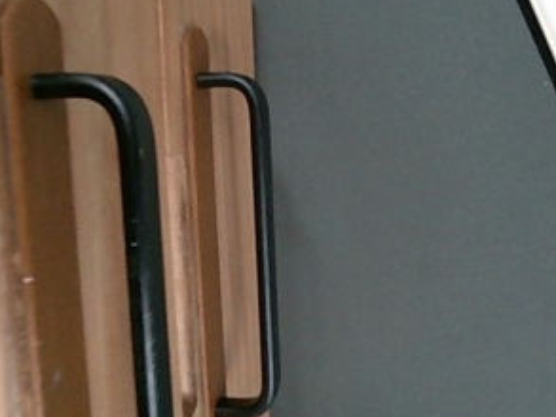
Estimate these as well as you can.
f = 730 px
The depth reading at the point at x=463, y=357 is 18.4 inches.
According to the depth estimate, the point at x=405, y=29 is 17.3 inches from the camera.
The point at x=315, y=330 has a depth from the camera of 19.1 inches.
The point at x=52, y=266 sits 8.1 inches from the camera.
